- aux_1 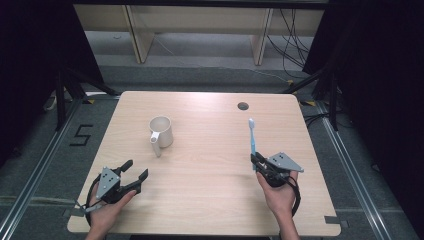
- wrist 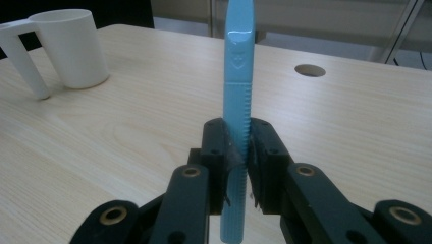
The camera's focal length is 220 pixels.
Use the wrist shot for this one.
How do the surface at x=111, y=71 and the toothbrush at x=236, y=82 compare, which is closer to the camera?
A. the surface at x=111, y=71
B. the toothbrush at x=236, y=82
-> B.
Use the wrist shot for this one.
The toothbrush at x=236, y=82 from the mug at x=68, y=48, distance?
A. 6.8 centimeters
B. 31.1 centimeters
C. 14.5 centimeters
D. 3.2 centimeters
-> B.
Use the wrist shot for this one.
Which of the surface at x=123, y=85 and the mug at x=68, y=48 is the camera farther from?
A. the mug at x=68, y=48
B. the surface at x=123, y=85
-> B.
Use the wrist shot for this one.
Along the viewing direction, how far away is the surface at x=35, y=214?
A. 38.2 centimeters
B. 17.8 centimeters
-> B.
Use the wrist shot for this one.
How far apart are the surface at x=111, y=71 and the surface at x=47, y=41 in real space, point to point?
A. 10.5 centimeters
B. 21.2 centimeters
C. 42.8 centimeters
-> A.
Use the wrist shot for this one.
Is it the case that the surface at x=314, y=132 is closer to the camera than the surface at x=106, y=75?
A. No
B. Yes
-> B.
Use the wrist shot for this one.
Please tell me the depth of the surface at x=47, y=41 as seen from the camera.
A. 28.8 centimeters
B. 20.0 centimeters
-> A.
